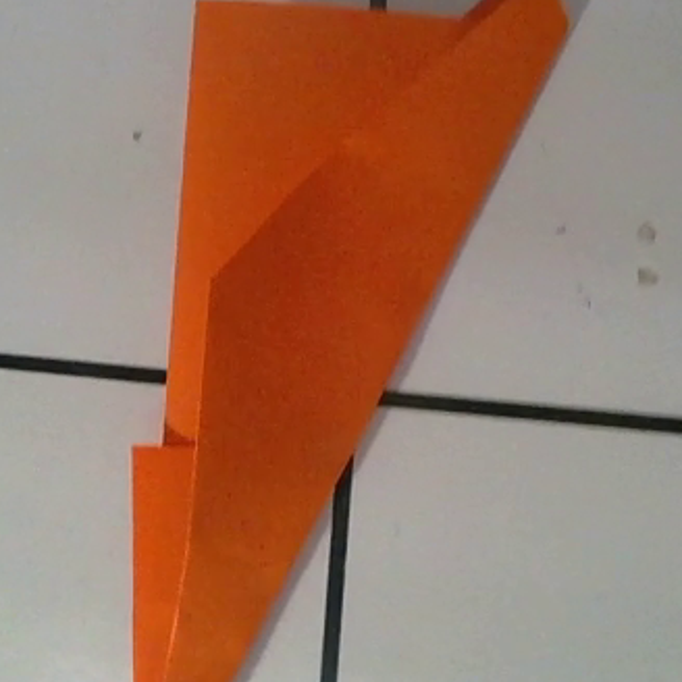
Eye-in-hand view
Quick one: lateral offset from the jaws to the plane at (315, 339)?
Left 0.2 inches
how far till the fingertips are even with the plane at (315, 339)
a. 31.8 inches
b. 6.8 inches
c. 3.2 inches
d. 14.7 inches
c
